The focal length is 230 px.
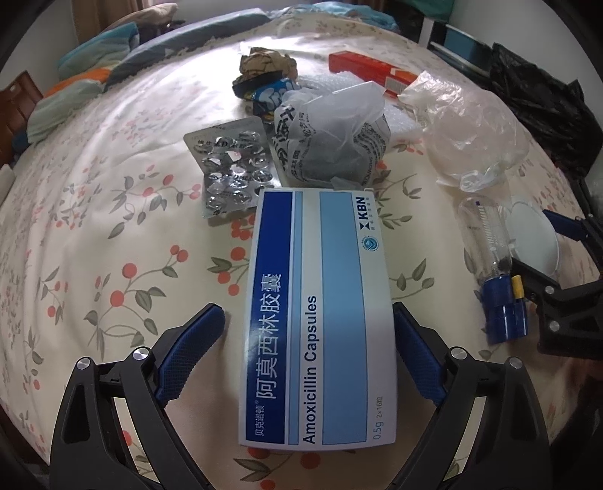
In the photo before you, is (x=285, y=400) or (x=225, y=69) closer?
(x=285, y=400)

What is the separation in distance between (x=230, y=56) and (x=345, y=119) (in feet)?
1.48

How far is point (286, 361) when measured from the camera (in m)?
0.08

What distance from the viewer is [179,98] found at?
0.866 feet

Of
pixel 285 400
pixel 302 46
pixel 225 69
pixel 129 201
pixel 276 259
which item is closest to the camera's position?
pixel 285 400

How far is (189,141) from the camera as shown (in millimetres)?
131

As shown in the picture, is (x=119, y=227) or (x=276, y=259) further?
(x=119, y=227)

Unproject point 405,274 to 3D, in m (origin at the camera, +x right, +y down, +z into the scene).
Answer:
(0.061, 0.017, 0.122)

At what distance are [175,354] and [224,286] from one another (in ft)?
0.18

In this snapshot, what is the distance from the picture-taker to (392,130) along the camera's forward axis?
165 millimetres

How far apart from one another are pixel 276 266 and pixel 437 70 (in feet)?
1.83

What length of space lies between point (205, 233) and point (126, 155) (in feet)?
0.60

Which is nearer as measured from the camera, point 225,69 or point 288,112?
point 288,112

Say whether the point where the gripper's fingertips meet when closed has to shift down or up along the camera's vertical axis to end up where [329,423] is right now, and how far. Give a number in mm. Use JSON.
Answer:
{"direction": "down", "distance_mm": 31}

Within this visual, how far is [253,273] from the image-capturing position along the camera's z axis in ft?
0.33

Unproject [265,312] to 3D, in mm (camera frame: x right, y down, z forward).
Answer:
(-14, 27, 92)

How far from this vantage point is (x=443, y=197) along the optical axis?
149mm

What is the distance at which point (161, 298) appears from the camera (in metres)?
0.12

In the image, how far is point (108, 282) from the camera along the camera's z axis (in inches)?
4.84

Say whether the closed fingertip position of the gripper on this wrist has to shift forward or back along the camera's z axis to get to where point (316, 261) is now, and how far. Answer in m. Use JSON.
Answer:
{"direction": "back", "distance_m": 0.027}

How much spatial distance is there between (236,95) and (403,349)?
247 millimetres

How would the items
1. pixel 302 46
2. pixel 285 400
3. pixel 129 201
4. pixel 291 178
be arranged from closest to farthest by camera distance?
1. pixel 285 400
2. pixel 291 178
3. pixel 129 201
4. pixel 302 46

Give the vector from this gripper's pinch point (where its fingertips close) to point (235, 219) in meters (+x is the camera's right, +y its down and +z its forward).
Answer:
(-0.041, -0.052, 0.015)

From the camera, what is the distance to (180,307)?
0.12 meters

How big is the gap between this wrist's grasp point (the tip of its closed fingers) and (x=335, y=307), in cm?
4.2

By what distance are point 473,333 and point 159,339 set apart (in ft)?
0.53

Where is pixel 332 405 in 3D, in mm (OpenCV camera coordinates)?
(12, 59, 71)
